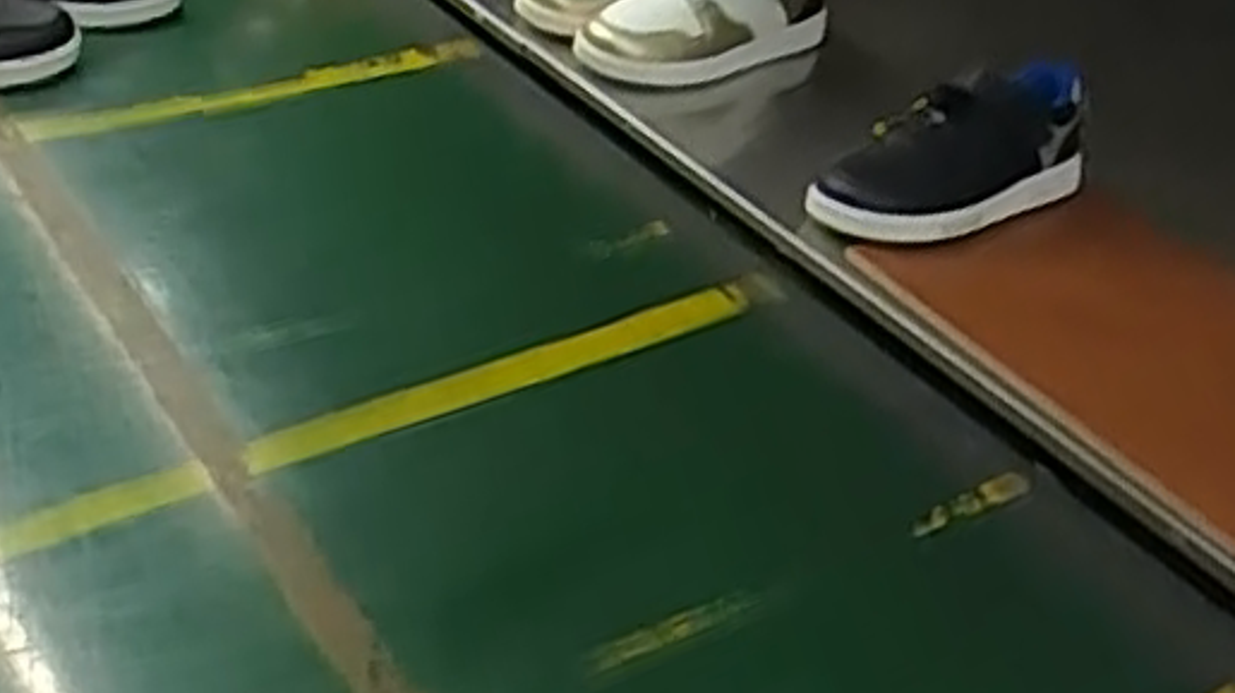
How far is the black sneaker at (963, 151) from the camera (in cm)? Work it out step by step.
Opposite edges: (804, 210), (1084, 115)
True span parallel to the image plane ≈ 19.2 cm
Apparent span = √((1084 − 804)² + (210 − 115)²) = 296 px
Focal length ≈ 1440 px
Distance from the camera = focal length × true span ÷ apparent span = 1440 × 19.2 ÷ 296 = 93.4 cm
